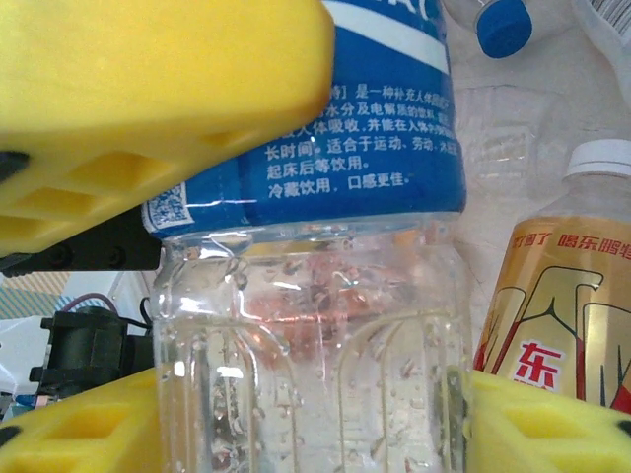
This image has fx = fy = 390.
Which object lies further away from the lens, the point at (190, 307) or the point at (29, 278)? The point at (29, 278)
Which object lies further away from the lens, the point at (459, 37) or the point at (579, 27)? The point at (459, 37)
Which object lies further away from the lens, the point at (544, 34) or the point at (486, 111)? The point at (544, 34)
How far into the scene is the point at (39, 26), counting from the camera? 3.6 centimetres
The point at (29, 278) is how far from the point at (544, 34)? 75.2 centimetres
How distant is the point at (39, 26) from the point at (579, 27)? 30.5 centimetres
